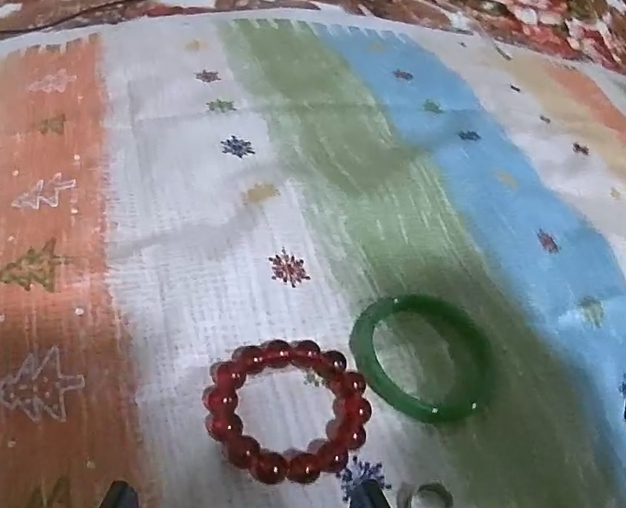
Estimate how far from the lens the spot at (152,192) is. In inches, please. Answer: The spot at (152,192) lies at roughly 11.5 in from the camera.
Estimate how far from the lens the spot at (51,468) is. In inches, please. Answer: The spot at (51,468) lies at roughly 6.7 in from the camera.
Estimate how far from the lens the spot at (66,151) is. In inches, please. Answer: The spot at (66,151) lies at roughly 12.3 in from the camera.
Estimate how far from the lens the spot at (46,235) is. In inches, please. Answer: The spot at (46,235) lies at roughly 10.1 in from the camera.
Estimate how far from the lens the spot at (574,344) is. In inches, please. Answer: The spot at (574,344) lies at roughly 10.8 in from the camera.
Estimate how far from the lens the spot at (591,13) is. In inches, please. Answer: The spot at (591,13) lies at roughly 31.6 in from the camera.
